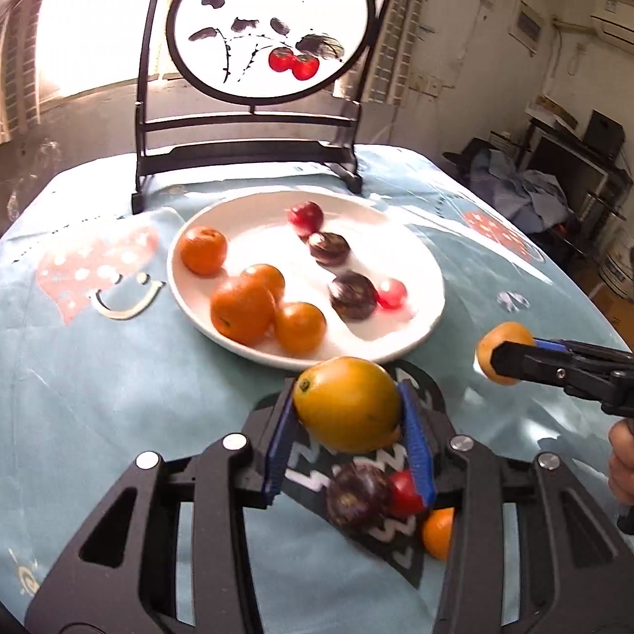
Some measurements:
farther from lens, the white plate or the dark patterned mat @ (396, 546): white plate
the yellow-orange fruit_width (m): 0.036
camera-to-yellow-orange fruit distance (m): 0.096
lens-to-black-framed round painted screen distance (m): 0.399
